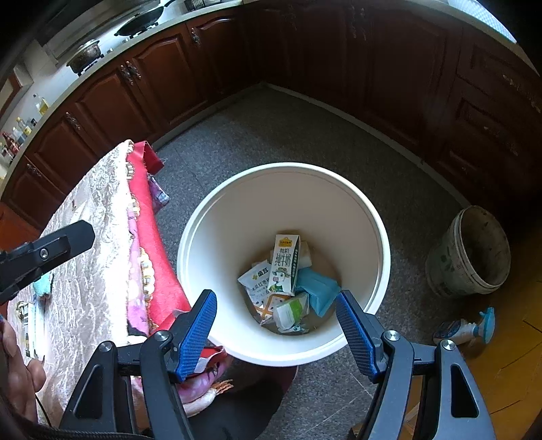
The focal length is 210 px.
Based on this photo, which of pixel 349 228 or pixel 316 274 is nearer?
pixel 349 228

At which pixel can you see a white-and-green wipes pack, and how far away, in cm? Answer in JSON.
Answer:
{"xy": [291, 310], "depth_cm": 40.1}

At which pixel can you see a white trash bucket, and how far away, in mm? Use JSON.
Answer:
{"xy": [380, 244], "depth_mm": 235}

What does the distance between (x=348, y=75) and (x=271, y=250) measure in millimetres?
928

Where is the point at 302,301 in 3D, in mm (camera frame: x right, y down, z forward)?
(61, 124, 414)

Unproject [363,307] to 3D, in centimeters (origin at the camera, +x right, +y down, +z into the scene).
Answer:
(10.8, 7.9, 22.3)

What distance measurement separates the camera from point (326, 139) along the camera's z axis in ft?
3.15

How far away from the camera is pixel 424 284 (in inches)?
23.08

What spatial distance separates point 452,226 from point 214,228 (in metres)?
0.65

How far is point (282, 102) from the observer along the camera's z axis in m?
1.18

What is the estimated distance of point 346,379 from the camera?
0.52 metres

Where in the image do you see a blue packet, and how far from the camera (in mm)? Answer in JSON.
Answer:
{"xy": [319, 288], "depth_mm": 418}

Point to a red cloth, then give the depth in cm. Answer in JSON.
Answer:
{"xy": [155, 257], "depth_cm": 20.5}

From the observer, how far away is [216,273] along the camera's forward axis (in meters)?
0.35

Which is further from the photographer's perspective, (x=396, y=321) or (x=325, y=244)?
(x=396, y=321)

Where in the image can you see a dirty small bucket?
(470, 254)

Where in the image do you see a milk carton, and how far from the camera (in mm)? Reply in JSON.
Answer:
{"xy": [286, 264], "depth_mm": 413}

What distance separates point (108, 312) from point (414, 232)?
877 mm

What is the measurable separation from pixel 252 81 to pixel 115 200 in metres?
1.51

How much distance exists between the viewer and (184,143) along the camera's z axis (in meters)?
1.16

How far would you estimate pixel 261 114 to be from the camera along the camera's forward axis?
115.2 centimetres

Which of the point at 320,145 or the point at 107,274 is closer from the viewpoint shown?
the point at 107,274

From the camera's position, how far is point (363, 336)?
74 mm
